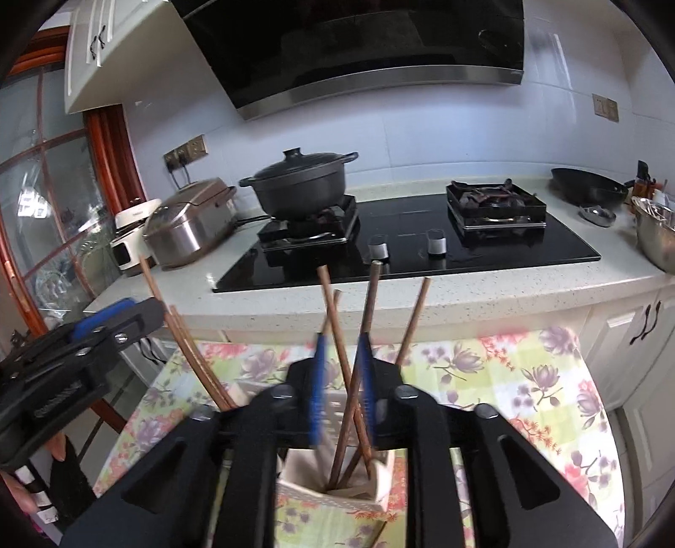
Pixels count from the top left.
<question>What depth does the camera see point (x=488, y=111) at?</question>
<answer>~61.9 centimetres.</answer>
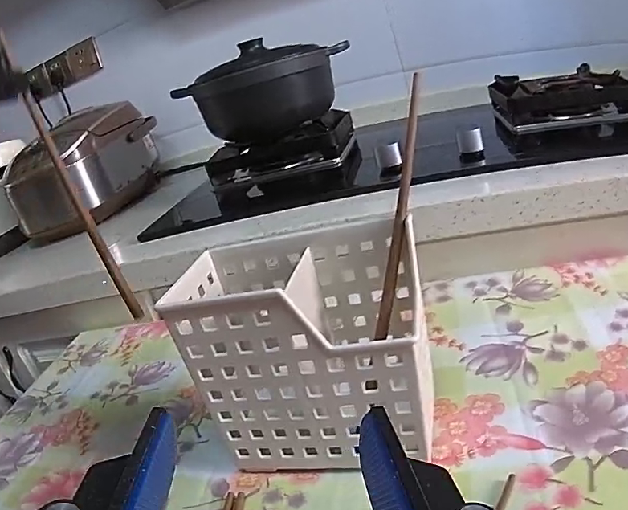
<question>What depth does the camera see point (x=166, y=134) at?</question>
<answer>~114.7 centimetres.</answer>
